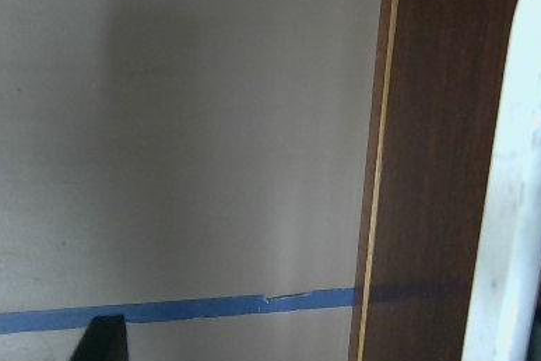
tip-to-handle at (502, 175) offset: right: 3.5 cm; up: 4.4 cm; back: 2.4 cm
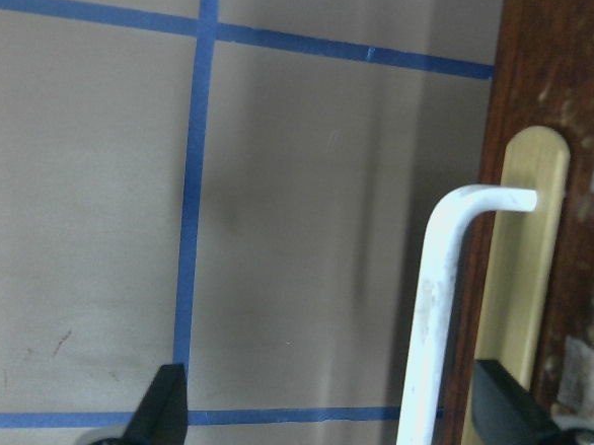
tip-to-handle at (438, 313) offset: right: 3.7 cm; up: 2.2 cm; back: 0.3 cm
